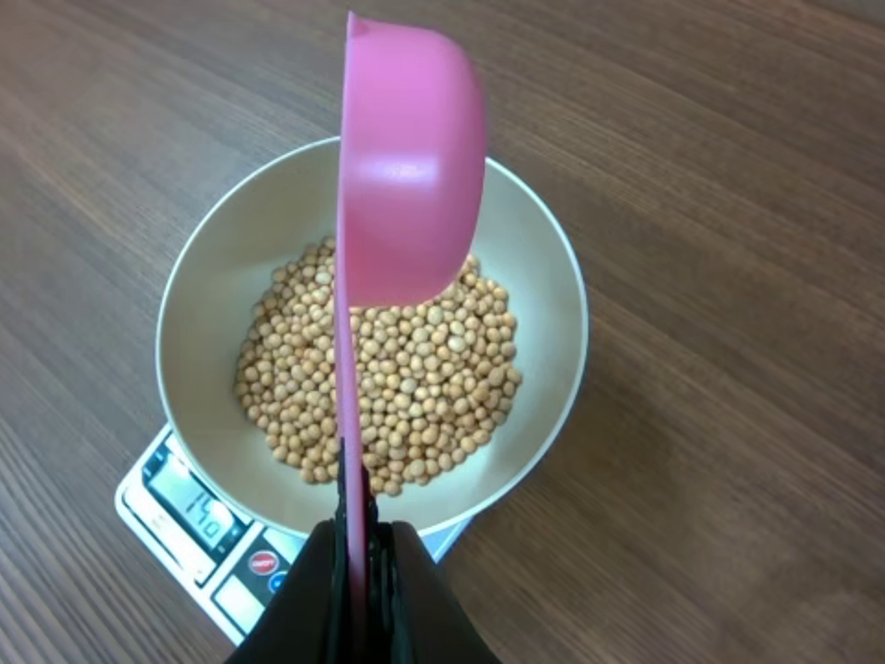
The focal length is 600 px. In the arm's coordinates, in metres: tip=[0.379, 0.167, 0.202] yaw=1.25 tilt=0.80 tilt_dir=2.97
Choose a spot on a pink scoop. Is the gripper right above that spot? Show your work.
Pink scoop: pixel (415, 131)
Where the gripper would land: (364, 550)
Offset right in the picture ≈ 0.010 m
Offset up in the picture ≈ 0.071 m
Picture right, in the arm's axes = (cos(yaw), sin(yaw)) = (cos(1.25), sin(1.25)) = (0.315, 0.949)
Picture up, in the arm's axes = (-sin(yaw), cos(yaw)) = (-0.949, 0.315)
Move = offset right × picture right + offset up × picture up = 0.010 × (0.315, 0.949) + 0.071 × (-0.949, 0.315) = (-0.064, 0.032) m
New position = tip + move = (0.379, 0.167) + (-0.064, 0.032) = (0.315, 0.199) m
Length of the move = √((-0.064)² + 0.032²) = 0.072 m
Lined up (within 0.02 m)? 0.072 ≥ 0.02, so no
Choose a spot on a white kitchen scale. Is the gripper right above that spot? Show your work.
White kitchen scale: pixel (227, 556)
Where the gripper would land: (364, 550)
Offset right in the picture ≈ -0.100 m
Offset up in the picture ≈ -0.001 m
Picture right, in the arm's axes = (cos(yaw), sin(yaw)) = (cos(1.25), sin(1.25)) = (0.315, 0.949)
Picture up, in the arm's axes = (-sin(yaw), cos(yaw)) = (-0.949, 0.315)
Move = offset right × picture right + offset up × picture up = -0.100 × (0.315, 0.949) + (-0.001) × (-0.949, 0.315) = (-0.031, -0.095) m
New position = tip + move = (0.379, 0.167) + (-0.031, -0.095) = (0.348, 0.072) m
Length of the move = √((-0.031)² + (-0.095)²) = 0.100 m
Lined up (within 0.02 m)? 0.100 ≥ 0.02, so no
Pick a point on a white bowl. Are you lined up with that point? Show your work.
White bowl: pixel (271, 214)
Where the gripper would land: (364, 550)
Offset right in the picture ≈ -0.066 m
Offset up in the picture ≈ 0.147 m
Picture right, in the arm's axes = (cos(yaw), sin(yaw)) = (cos(1.25), sin(1.25)) = (0.315, 0.949)
Picture up, in the arm's axes = (-sin(yaw), cos(yaw)) = (-0.949, 0.315)
Move = offset right × picture right + offset up × picture up = -0.066 × (0.315, 0.949) + 0.147 × (-0.949, 0.315) = (-0.160, -0.016) m
New position = tip + move = (0.379, 0.167) + (-0.160, -0.016) = (0.219, 0.151) m
Length of the move = √((-0.160)² + (-0.016)²) = 0.161 m
Lined up (within 0.02 m)? 0.161 ≥ 0.02, so no
